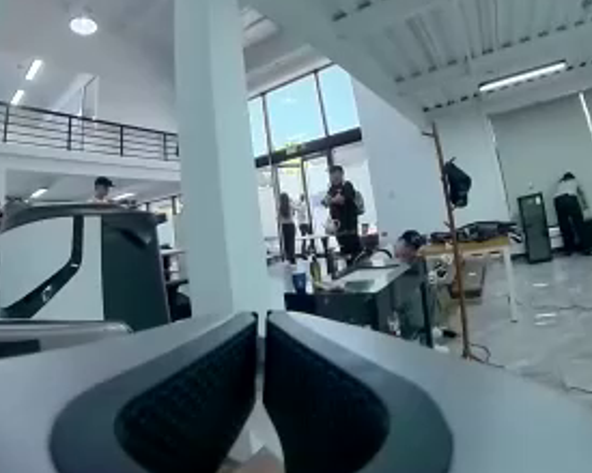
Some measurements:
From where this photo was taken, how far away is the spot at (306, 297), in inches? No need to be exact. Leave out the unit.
63
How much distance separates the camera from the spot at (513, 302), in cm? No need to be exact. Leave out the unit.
273
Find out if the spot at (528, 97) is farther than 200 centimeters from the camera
yes
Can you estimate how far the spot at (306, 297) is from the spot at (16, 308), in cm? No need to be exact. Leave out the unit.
122
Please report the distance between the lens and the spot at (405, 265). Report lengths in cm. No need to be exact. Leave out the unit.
212
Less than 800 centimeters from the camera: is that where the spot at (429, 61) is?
yes
